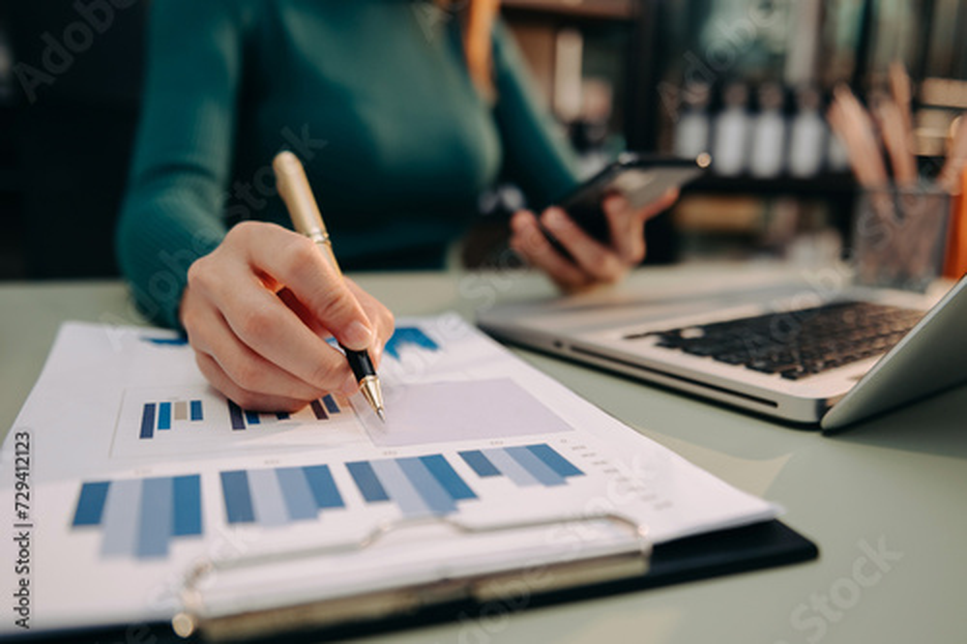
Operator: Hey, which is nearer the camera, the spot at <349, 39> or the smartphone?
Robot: the smartphone
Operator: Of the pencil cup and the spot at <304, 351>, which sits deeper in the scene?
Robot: the pencil cup
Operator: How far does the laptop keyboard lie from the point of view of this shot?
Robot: 59.6 cm
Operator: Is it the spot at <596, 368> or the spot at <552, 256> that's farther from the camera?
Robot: the spot at <552, 256>
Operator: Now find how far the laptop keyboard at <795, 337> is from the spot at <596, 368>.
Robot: 11.8 cm
